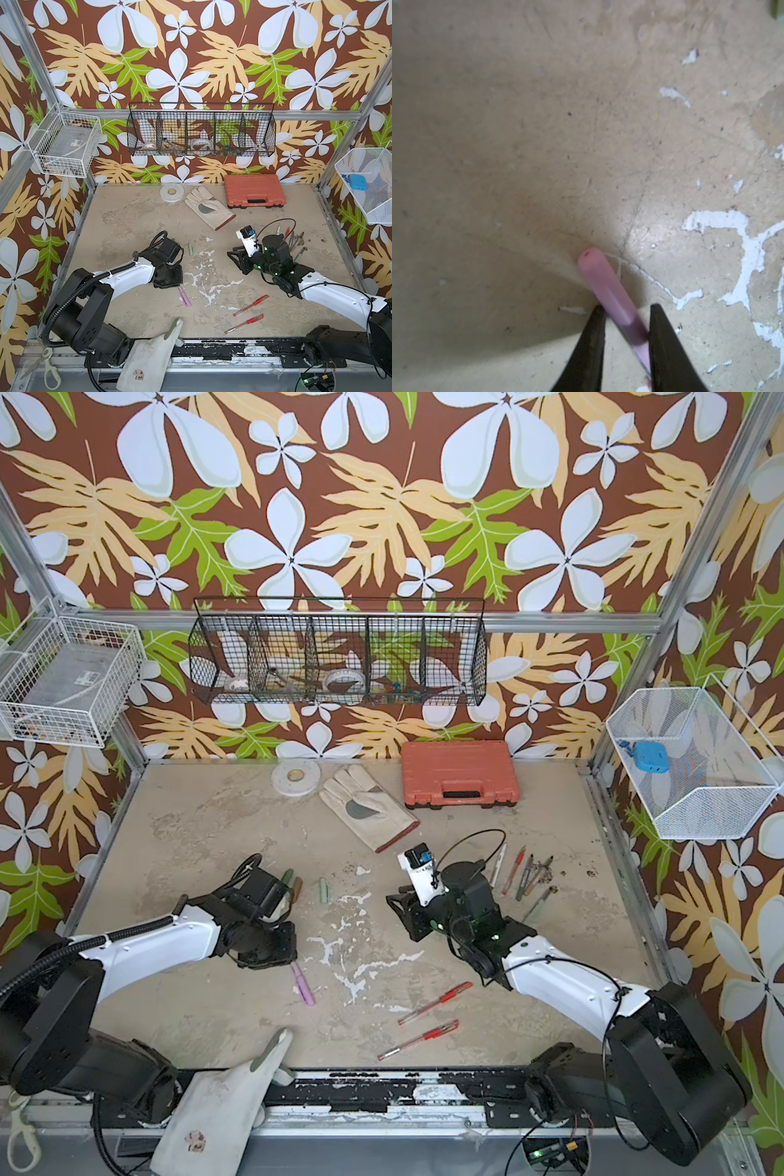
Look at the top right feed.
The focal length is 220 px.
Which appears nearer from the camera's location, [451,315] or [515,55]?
[515,55]

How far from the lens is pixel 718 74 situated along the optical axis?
0.07 meters

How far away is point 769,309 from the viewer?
115 millimetres

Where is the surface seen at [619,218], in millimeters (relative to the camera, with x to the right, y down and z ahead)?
(13, 8, 85)

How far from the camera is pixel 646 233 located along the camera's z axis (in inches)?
3.48

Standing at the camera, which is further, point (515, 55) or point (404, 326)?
point (404, 326)

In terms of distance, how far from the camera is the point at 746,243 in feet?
0.32

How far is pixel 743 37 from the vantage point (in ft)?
0.23

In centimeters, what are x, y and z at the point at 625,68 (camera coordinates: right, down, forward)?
(1.2, -3.8, 6.9)

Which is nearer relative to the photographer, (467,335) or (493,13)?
(493,13)

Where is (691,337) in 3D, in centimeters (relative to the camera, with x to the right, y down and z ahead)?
(5.6, 7.1, 11.1)

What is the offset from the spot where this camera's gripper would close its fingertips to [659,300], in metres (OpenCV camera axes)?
(0.016, -0.003, 0.006)

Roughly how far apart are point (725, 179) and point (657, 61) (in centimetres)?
5.3

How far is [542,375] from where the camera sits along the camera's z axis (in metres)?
0.10

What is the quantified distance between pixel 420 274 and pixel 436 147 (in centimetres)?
3.9

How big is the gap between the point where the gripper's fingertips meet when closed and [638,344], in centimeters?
1.4

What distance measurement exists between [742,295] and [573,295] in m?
0.09

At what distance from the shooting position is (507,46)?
2.57 inches

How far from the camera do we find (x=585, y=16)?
64 mm

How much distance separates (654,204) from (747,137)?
0.155 feet

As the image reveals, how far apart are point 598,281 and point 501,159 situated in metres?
0.05

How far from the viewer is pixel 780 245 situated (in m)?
0.10

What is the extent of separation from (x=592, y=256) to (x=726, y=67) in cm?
8.2

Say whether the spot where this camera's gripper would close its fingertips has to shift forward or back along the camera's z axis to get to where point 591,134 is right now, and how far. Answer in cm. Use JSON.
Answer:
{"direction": "back", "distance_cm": 2.0}

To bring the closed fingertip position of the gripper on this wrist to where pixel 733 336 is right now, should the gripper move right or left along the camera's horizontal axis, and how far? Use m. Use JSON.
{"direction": "right", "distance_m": 0.067}
